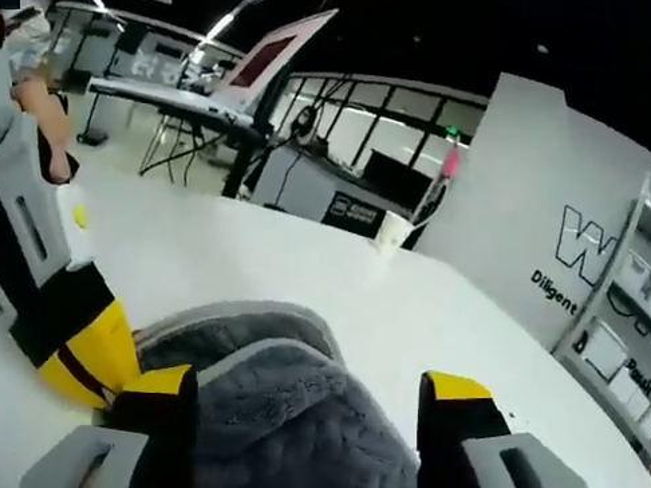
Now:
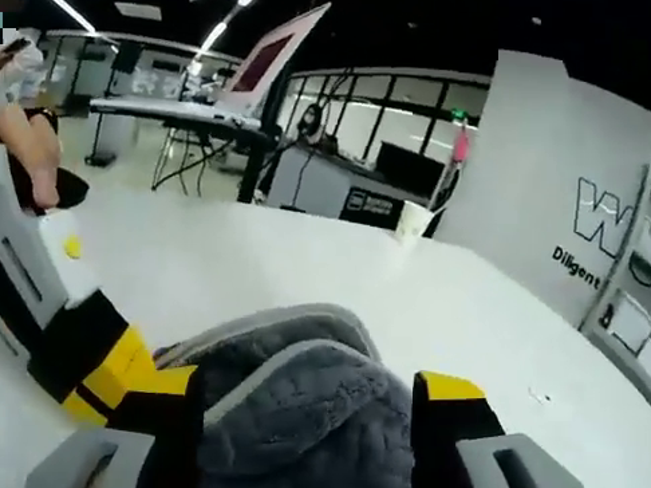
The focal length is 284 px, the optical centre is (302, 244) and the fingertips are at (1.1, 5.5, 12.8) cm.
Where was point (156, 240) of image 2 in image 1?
[140, 225]
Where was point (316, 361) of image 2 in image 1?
[279, 357]
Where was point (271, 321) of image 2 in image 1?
[238, 312]
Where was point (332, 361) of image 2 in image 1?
[295, 359]
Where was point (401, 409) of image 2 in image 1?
[359, 409]
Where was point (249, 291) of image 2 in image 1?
[224, 283]
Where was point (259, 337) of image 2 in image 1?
[225, 325]
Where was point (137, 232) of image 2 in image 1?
[123, 215]
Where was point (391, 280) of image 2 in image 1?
[368, 289]
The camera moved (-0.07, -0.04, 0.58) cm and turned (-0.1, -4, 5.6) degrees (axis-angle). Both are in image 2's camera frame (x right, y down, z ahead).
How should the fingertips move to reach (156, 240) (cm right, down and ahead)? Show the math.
Match in image 1: (140, 225)
Lens distortion: too large to triangulate
Estimated depth: about 25.9 cm
Right of the camera: about -14.7 cm
Down from the camera: about -0.4 cm
From the fingertips = (right, down, depth) - fingertips = (-14.7, -0.4, 25.9) - (1.1, 5.5, 12.8) = (-15.8, -5.9, 13.1) cm
Is that point where the fingertips would close? no
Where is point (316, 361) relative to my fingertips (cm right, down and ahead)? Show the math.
Match in image 1: (279, 357)
Lens distortion: small
Without the rotation = (279, 357) rotated by (0.1, 4, -5.6) degrees = (310, 357)
Shift in x = 310 - 316 = -6 px, too small to triangulate
Estimated depth: about 13.9 cm
Right of the camera: about 0.7 cm
Down from the camera: about 6.1 cm
From the fingertips = (right, down, depth) - fingertips = (0.7, 6.1, 13.9) - (1.1, 5.5, 12.8) = (-0.4, 0.6, 1.1) cm
Is that point where the fingertips would close? maybe
